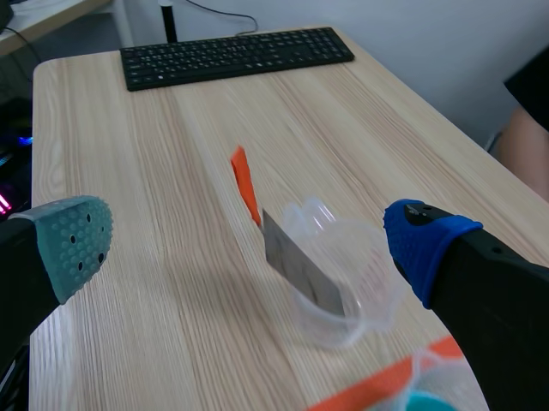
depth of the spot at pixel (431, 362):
30.3 cm
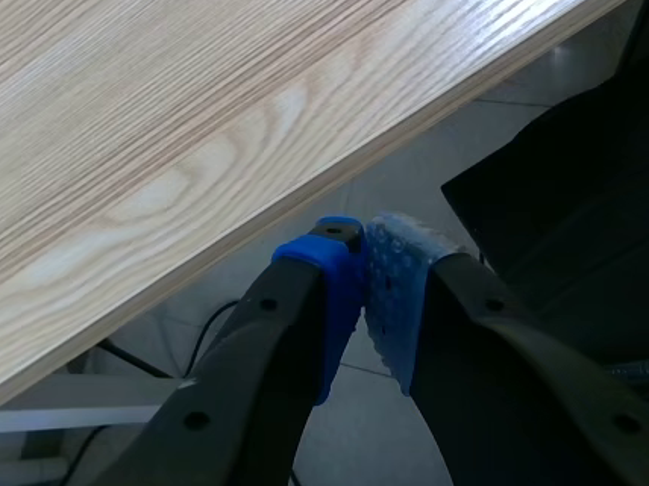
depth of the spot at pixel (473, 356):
8.7 cm
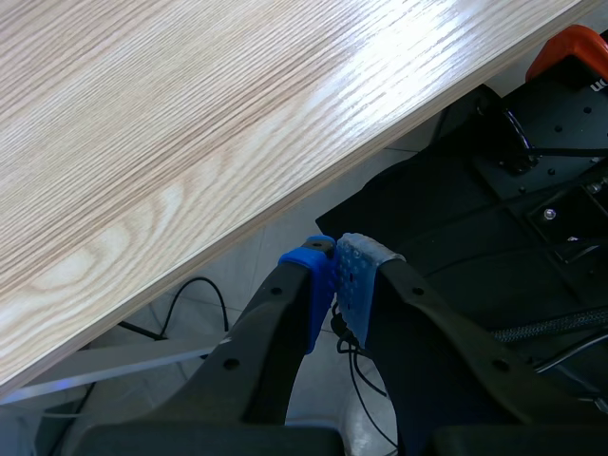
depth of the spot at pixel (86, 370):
42.5 cm
